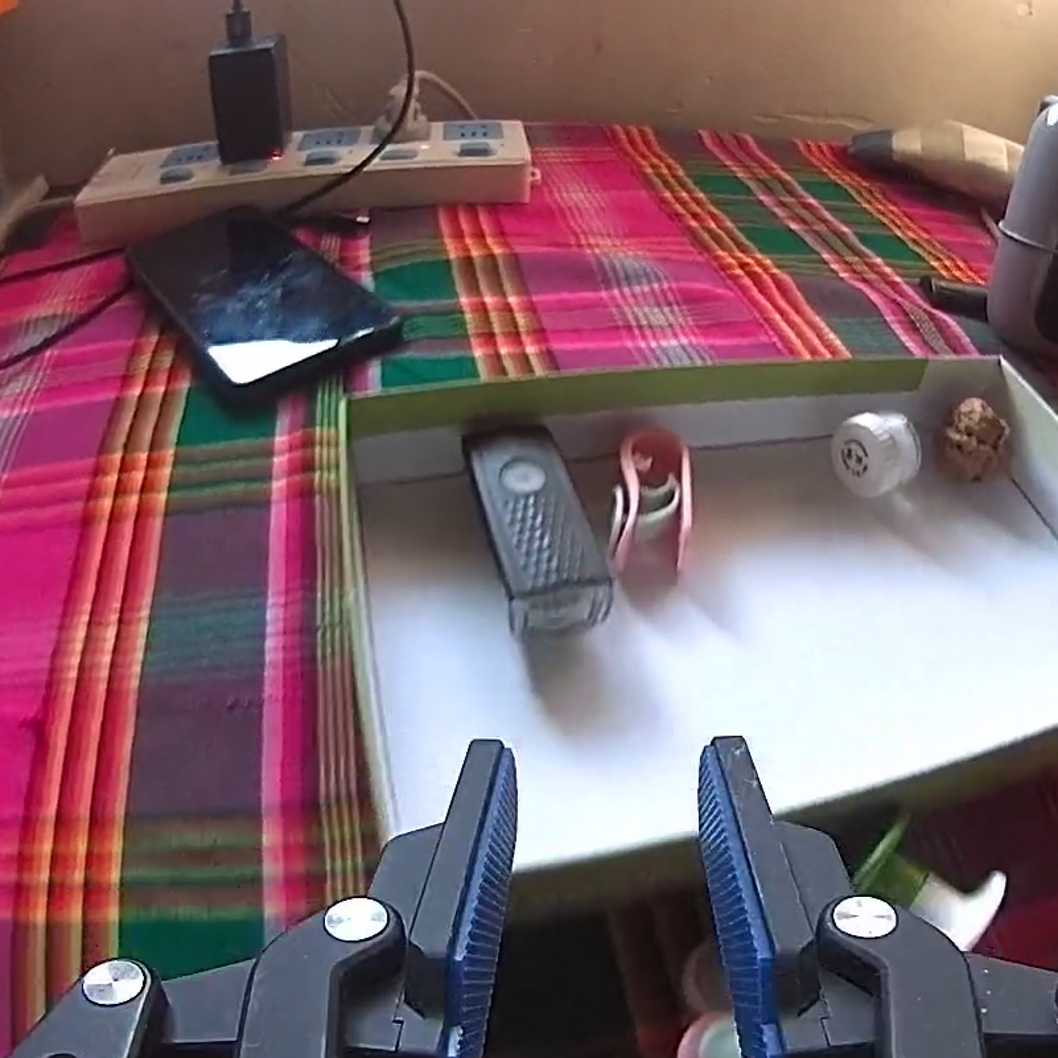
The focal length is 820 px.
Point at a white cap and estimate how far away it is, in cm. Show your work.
Position in the image: (873, 452)
Endpoints: (876, 414), (876, 497)
Span in pixels = 497 - 414 = 83 px
True span: about 2.7 cm
Distance = focal length * true span / span in pixels = 820 * 2.7 / 83 = 26.7 cm
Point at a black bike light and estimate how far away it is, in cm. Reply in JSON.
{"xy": [536, 531], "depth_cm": 21.0}
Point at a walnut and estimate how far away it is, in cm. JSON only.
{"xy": [979, 439], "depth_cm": 26.1}
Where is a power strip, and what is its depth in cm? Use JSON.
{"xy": [303, 168], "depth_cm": 36.7}
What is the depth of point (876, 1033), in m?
0.06
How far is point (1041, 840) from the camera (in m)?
0.19
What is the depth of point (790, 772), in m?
0.20
